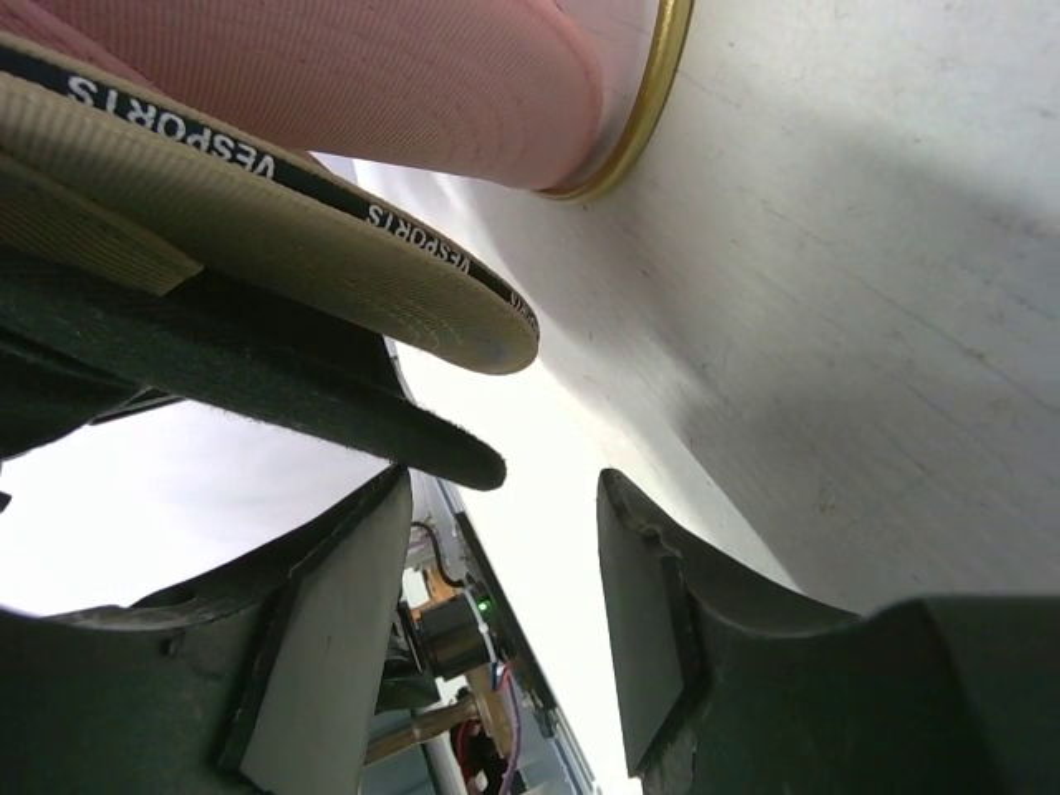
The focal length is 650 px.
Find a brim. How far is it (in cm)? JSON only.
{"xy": [171, 346], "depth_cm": 8.8}
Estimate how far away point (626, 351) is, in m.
0.167
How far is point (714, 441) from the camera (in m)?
0.140
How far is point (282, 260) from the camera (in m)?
0.102
